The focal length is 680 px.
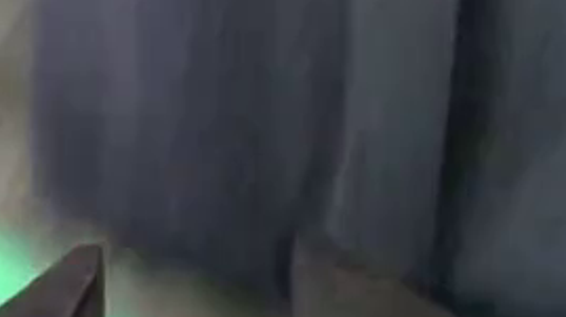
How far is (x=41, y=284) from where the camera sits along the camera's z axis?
8.1cm

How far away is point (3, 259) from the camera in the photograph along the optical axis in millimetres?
144

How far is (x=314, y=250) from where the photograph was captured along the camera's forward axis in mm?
103

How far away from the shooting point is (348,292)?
0.09 metres

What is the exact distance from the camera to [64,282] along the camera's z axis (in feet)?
0.27
